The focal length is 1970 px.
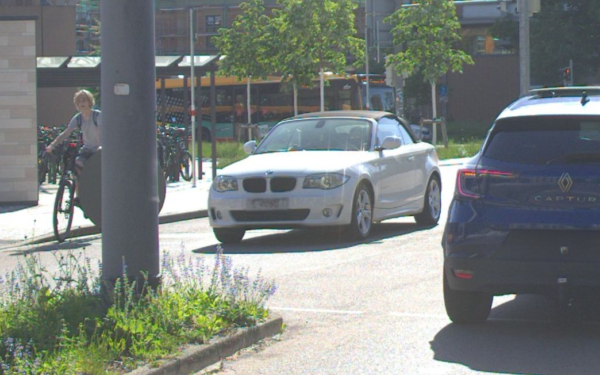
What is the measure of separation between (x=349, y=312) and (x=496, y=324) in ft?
3.91

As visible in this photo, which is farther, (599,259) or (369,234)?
(369,234)

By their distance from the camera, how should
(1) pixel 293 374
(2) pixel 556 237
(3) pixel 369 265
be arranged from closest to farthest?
(1) pixel 293 374
(2) pixel 556 237
(3) pixel 369 265

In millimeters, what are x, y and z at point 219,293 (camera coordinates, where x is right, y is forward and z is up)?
(-515, 12718, -674)

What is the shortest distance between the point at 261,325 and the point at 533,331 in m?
1.79

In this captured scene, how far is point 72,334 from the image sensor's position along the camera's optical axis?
34.3 feet

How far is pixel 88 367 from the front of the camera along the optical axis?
9533 mm

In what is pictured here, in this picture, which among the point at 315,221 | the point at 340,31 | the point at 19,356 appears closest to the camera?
the point at 19,356

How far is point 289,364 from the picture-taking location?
37.0ft

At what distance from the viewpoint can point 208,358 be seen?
10893mm

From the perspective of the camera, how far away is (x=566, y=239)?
39.6ft

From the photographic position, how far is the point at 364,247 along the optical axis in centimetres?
2023

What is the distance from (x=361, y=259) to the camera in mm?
18560

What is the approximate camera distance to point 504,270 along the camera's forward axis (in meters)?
12.2

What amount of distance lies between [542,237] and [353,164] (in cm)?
930

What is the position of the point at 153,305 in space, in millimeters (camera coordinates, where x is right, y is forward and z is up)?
(-864, 11713, -693)

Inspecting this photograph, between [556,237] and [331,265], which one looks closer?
[556,237]

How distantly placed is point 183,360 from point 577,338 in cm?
307

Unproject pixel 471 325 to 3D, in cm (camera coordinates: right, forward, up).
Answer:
(111, 1275, -88)

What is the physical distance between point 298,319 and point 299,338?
83 cm

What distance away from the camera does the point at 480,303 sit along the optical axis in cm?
1280

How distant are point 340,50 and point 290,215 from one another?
28.8 meters

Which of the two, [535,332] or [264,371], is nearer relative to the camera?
[264,371]
